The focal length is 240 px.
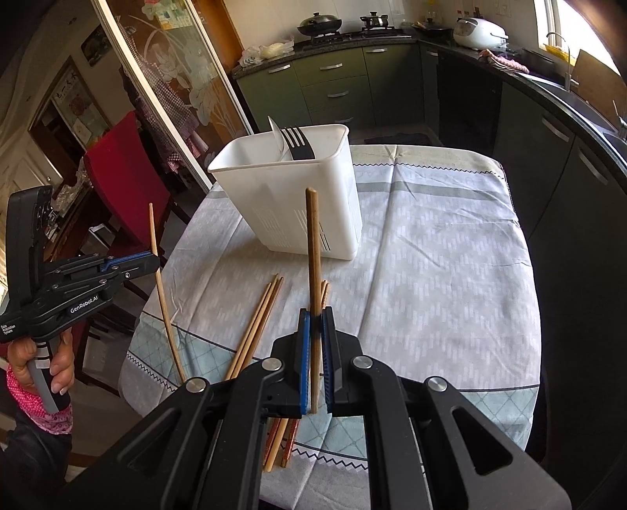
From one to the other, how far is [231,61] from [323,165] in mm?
1848

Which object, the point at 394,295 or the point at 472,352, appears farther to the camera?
the point at 394,295

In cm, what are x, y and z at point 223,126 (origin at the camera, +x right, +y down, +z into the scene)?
(-50.6, -76.4, 117.4)

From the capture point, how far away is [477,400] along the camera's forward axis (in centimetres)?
17.3

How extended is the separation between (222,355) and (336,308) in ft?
0.526

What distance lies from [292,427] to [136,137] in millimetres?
1315

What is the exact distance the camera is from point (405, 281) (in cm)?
27.0

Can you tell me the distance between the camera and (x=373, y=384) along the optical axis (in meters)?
0.069

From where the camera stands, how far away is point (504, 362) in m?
0.183

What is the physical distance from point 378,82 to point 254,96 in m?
0.875

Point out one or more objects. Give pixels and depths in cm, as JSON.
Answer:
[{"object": "fork", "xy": [297, 143], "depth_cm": 23.7}]

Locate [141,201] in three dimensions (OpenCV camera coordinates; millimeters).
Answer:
(-830, -278, 941)

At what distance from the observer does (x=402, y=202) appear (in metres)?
0.333

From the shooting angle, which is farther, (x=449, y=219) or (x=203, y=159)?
(x=203, y=159)

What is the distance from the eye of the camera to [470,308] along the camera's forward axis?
22.8 centimetres

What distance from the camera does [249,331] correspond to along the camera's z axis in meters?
0.287

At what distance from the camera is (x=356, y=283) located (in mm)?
289

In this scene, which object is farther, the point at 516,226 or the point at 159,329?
the point at 159,329
